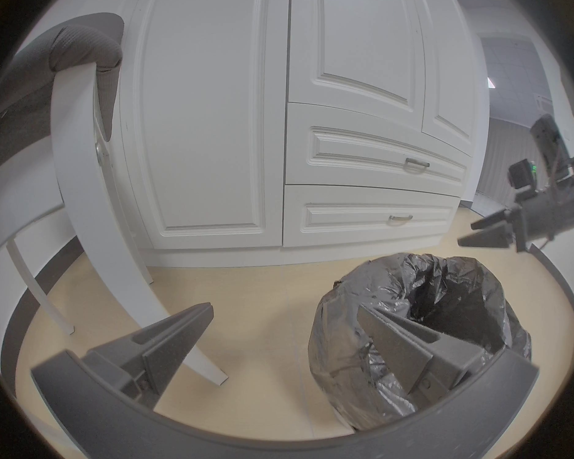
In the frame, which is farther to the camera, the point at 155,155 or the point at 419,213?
the point at 419,213

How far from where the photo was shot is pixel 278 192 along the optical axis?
37.5 centimetres

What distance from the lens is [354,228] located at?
466 mm

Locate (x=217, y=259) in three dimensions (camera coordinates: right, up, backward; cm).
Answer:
(-21.2, -9.0, -45.7)

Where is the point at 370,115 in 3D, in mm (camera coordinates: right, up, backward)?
(198, 268, -301)

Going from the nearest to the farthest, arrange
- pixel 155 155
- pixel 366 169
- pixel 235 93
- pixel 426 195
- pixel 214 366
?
pixel 214 366
pixel 235 93
pixel 155 155
pixel 366 169
pixel 426 195

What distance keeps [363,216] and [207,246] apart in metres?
0.459

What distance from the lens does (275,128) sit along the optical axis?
30.0 centimetres

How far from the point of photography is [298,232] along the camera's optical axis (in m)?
0.441

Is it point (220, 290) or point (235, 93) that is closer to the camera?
point (235, 93)

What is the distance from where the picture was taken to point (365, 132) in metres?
0.322

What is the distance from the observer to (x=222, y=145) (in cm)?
30.1

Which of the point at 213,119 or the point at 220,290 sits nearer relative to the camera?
the point at 213,119

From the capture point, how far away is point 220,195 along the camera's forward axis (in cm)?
35.7

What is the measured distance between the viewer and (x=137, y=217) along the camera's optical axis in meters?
0.341

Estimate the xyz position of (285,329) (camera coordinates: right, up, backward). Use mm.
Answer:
(-3, -227, -325)

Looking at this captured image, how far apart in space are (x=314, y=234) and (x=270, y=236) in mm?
124

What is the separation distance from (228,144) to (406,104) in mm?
466

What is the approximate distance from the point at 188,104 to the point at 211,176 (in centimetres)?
16.8

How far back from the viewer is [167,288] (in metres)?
0.384

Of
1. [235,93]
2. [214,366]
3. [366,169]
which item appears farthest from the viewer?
[366,169]

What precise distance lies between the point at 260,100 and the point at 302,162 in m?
0.162

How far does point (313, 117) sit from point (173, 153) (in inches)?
12.54
